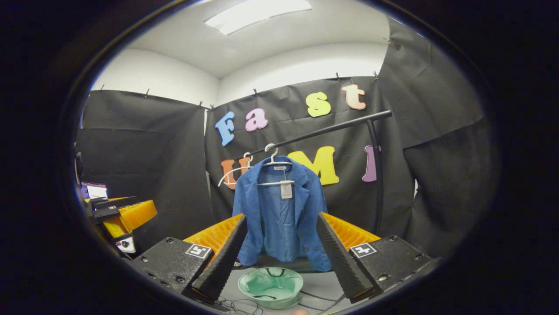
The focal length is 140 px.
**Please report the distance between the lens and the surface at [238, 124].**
1.14m

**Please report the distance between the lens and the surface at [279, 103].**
1.08m

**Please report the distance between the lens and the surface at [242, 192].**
0.58m

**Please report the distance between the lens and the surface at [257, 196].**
0.55m

